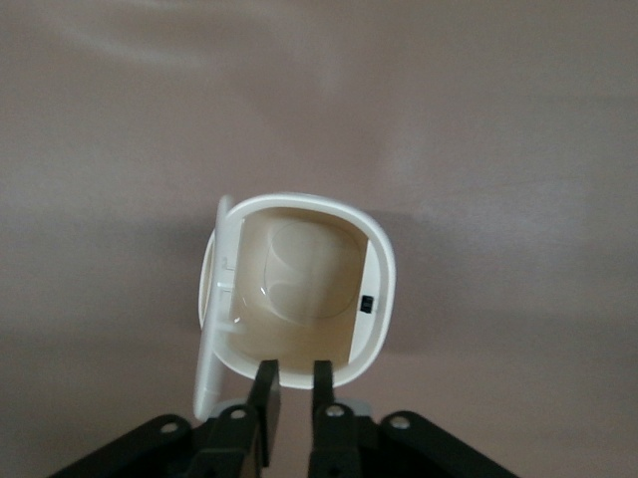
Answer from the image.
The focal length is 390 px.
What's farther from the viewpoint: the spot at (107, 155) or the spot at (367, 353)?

The spot at (107, 155) is further away.

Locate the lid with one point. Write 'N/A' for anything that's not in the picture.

(211, 344)

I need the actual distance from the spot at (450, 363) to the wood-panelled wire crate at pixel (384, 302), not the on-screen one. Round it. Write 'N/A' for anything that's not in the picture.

N/A

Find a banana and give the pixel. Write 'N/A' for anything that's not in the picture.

N/A

